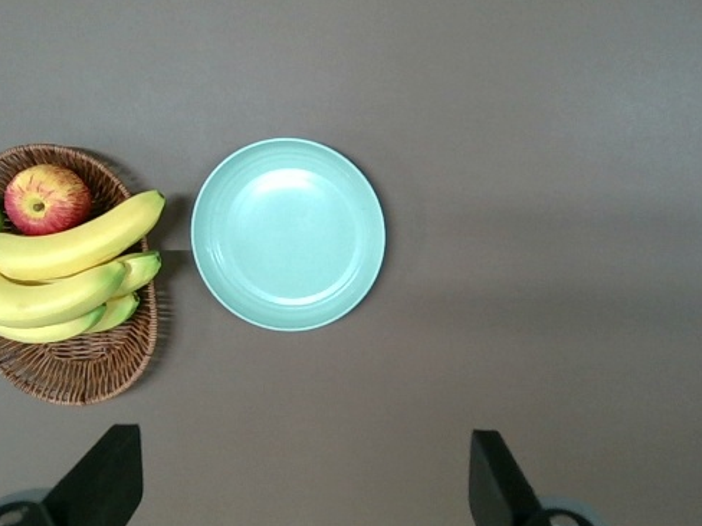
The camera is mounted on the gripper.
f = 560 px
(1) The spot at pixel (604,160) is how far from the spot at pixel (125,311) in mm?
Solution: about 509 mm
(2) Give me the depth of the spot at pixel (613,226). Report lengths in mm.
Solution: about 576 mm
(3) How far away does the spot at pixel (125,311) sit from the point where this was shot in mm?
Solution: about 563 mm
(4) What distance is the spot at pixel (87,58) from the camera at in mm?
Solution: about 561 mm
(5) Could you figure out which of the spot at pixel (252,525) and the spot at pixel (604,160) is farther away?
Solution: the spot at pixel (252,525)
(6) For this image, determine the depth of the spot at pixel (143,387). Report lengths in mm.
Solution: about 628 mm
